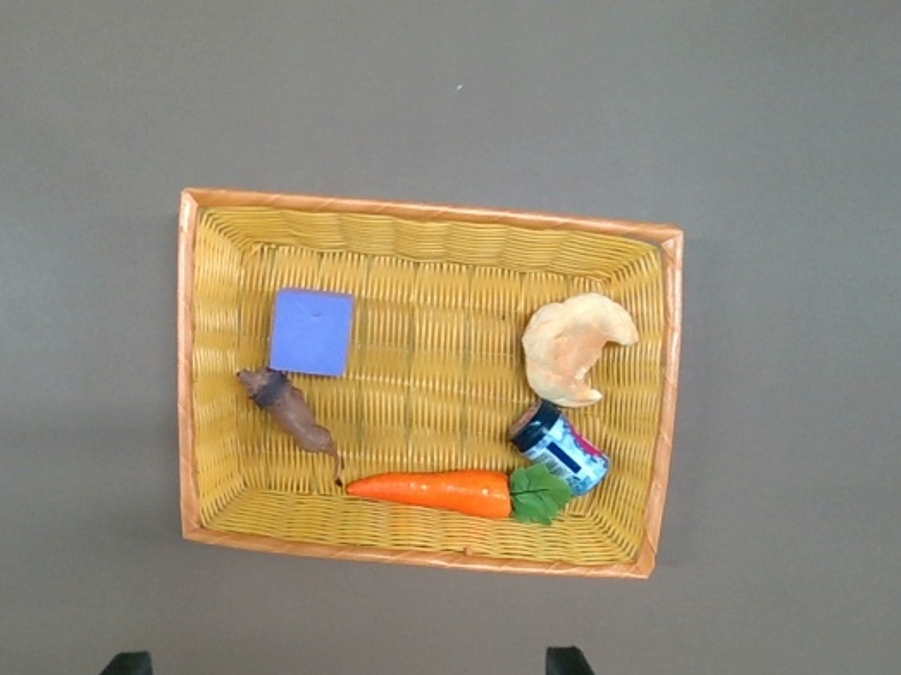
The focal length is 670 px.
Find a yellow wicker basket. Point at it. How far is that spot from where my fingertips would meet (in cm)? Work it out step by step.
Where the fingertips would meet: at (352, 658), depth ≈ 16.4 cm
Yellow wicker basket: at (448, 283), depth ≈ 57.5 cm
Forward = object depth - fingertip depth = 57.5 - 16.4 = 41.1 cm
Right of the fingertips ≈ 5.6 cm
Down from the fingertips ≈ -17.4 cm
Distance = sqrt(forward^2 + right^2 + down^2) = sqrt(41.1^2 + 5.6^2 + (-17.4)^2) = 45.0 cm
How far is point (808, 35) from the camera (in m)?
0.549
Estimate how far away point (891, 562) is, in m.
0.602
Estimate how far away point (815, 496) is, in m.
0.596
